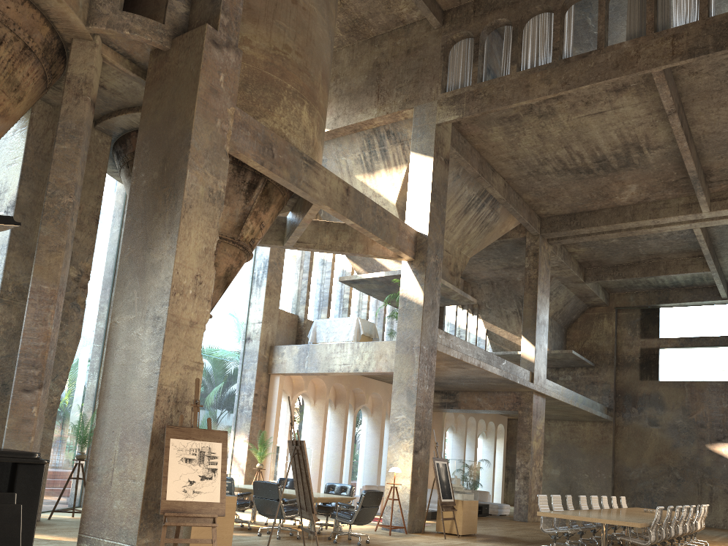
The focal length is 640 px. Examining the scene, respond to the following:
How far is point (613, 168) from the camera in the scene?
17.2 metres

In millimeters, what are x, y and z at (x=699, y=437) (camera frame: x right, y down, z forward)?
(13106, 6375, 24510)

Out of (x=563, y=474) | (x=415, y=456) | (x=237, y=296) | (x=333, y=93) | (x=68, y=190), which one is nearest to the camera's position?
(x=68, y=190)

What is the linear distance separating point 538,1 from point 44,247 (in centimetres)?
1106

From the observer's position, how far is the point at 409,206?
14497 millimetres

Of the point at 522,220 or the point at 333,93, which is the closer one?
the point at 333,93

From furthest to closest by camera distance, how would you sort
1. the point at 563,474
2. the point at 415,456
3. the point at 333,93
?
the point at 563,474
the point at 333,93
the point at 415,456

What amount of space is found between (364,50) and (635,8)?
626cm

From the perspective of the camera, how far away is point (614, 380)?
26787mm

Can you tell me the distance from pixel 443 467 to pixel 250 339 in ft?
19.9

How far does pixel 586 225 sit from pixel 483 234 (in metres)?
3.07

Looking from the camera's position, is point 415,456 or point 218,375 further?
point 218,375

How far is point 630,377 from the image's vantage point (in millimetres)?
26635

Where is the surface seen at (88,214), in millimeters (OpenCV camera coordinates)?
(-4454, -938, 10612)

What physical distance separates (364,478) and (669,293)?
15.5 metres

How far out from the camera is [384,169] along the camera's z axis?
650 inches

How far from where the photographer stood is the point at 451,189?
17.7 meters

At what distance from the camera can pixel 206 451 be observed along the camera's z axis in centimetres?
689

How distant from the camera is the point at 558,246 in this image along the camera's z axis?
22431 mm

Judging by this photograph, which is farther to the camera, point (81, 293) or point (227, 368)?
point (227, 368)

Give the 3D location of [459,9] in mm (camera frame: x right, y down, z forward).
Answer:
(2138, -5808, 15278)

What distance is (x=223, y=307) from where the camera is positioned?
6052cm

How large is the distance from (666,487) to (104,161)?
23.6 m
